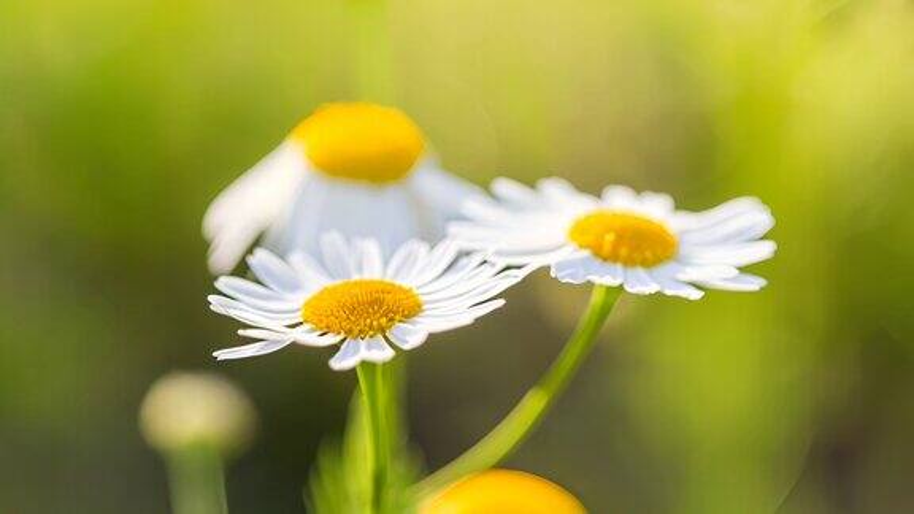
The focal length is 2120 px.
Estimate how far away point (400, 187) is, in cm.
18.2
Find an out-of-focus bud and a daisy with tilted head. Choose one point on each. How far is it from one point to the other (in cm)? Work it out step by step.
Out-of-focus bud: pixel (197, 413), depth ≈ 18.1 cm
Daisy with tilted head: pixel (605, 264), depth ≈ 15.0 cm
Gap across the image ≈ 3.5 cm
Depth gap = 18.1 - 15.0 = 3.1 cm
Distance = √(gap across the image² + depth gap²) = √(3.5² + 3.1²) = 4.7 cm
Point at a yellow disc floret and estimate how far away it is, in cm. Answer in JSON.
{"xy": [360, 141], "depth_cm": 18.4}
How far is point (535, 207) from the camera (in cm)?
16.3
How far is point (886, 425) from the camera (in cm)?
24.3
